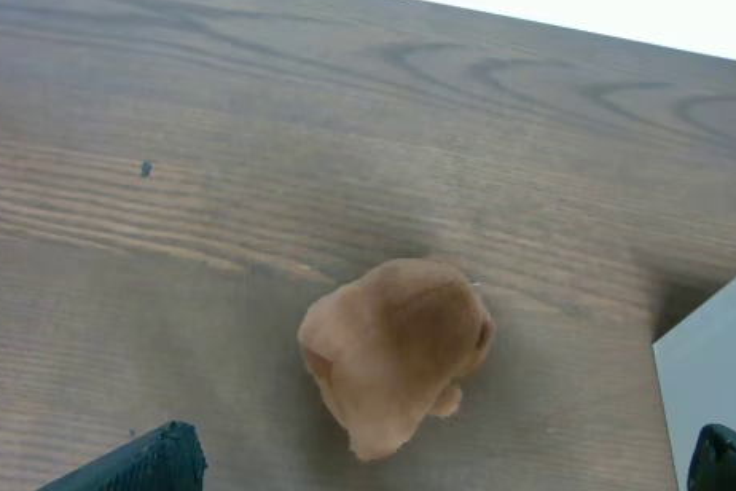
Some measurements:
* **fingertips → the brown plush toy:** 160 mm
